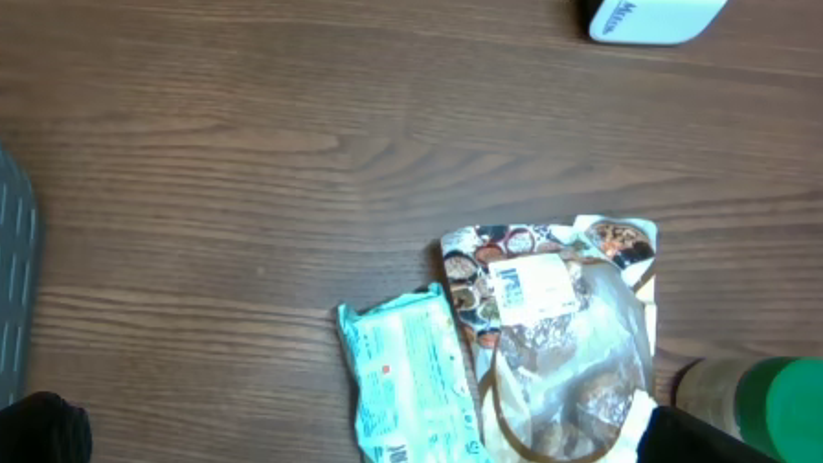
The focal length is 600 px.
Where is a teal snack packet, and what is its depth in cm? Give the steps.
Location: (410, 392)
Edges: (356, 407), (467, 380)
Size in the image = √((467 − 356)² + (407 − 380)²) = 114 px
Physical size ≈ 6.9 cm
Distance = focal length × physical size ÷ size in the image = 600 × 6.9 ÷ 114 = 36.3 cm
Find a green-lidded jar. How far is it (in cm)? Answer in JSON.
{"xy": [796, 416], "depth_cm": 31.7}
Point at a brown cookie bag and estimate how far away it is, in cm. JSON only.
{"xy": [566, 366], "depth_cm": 36.9}
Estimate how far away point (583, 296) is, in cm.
37.5
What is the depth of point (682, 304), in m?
0.416
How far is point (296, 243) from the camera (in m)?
0.404
